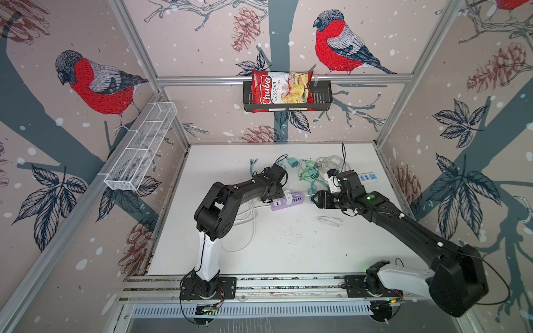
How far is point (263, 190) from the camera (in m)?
0.704
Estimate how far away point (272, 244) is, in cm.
85.4
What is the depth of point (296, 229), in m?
0.895
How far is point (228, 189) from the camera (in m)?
0.575
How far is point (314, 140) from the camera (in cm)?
127.6
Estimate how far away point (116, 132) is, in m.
0.744
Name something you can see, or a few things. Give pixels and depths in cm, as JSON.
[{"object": "red cassava chips bag", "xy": [272, 91], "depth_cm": 90.8}, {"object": "white wire mesh basket", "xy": [127, 169], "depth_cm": 72.2}]
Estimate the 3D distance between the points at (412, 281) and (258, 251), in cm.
52.9
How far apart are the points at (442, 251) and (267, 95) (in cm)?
78.4
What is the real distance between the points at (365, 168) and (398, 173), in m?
0.178
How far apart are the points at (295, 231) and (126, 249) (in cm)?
67.3
